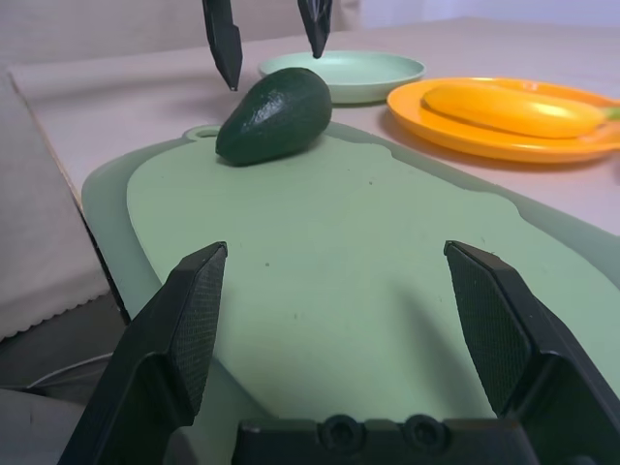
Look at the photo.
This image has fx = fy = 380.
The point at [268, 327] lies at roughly 15.6 cm from the camera.
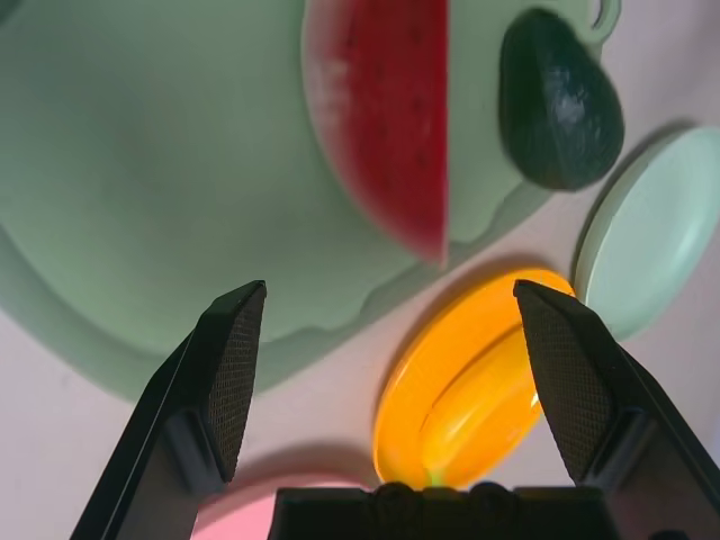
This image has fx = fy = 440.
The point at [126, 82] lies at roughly 15.9 cm from the camera.
